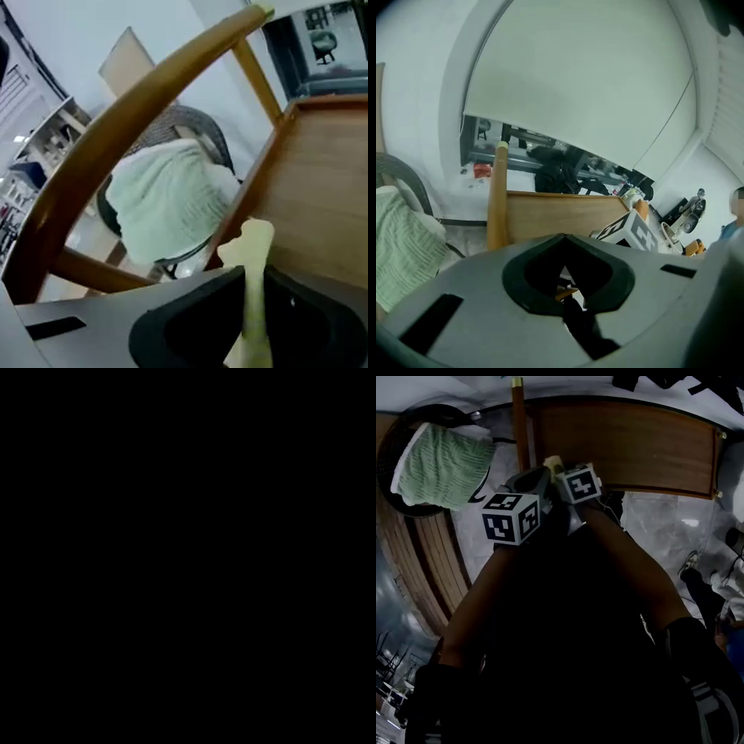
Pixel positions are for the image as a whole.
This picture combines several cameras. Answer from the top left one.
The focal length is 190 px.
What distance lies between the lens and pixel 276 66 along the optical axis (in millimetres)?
565

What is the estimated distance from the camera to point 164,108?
127mm

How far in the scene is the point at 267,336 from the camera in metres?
0.09

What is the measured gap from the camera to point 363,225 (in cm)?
8.8

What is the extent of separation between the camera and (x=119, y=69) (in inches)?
36.26

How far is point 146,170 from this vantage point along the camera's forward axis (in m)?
0.65

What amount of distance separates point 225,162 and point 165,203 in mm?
229

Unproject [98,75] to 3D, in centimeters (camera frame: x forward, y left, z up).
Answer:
(118.4, 60.8, 68.8)

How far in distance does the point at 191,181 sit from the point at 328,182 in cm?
39.3

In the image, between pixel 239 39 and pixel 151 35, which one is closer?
pixel 239 39

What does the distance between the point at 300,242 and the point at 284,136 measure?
120 millimetres

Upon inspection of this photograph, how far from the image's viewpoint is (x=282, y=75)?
58.3 cm

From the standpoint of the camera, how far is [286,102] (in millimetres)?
648

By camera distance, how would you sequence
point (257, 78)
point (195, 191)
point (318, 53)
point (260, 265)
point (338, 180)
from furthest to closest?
point (318, 53) → point (195, 191) → point (257, 78) → point (338, 180) → point (260, 265)

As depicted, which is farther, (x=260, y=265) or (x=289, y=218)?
(x=289, y=218)

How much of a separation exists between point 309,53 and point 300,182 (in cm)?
101.5

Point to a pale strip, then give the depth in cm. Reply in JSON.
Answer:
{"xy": [248, 284], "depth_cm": 9.6}

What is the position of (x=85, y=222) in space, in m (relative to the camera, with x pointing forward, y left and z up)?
(1.388, 0.716, -0.272)
